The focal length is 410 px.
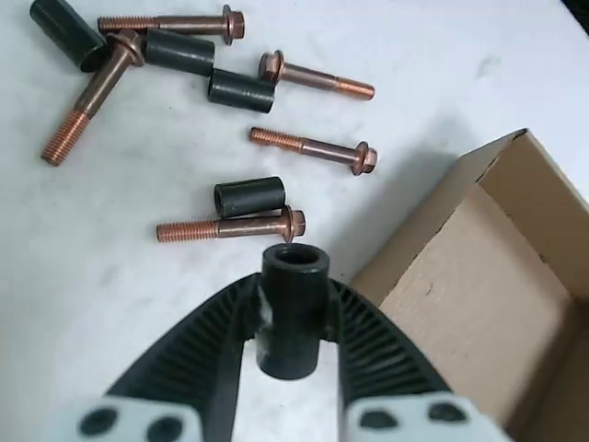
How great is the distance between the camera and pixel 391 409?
0.077 meters

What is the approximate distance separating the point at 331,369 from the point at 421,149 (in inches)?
5.73

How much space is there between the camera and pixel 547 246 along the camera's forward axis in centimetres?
27.2

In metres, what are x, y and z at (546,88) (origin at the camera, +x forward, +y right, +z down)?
(0.316, 0.184, -0.100)

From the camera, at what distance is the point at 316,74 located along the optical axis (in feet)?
0.777

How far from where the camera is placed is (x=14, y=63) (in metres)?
0.193

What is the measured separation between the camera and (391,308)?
0.237m

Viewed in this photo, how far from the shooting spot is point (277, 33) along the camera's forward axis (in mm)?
244

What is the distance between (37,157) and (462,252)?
237 mm

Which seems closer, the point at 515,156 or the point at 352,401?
the point at 352,401

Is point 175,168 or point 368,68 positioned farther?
point 368,68

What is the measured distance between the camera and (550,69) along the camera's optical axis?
0.322m

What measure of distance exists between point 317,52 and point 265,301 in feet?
0.597

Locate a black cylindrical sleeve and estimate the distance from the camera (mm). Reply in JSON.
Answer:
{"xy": [294, 350], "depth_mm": 123}

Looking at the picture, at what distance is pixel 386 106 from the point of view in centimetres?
26.2

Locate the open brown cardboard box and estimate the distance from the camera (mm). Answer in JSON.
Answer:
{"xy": [479, 277], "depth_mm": 262}

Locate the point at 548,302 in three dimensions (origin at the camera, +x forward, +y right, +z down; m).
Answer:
(0.278, 0.164, 0.054)

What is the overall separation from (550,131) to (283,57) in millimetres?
208

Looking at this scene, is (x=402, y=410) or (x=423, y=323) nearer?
(x=402, y=410)
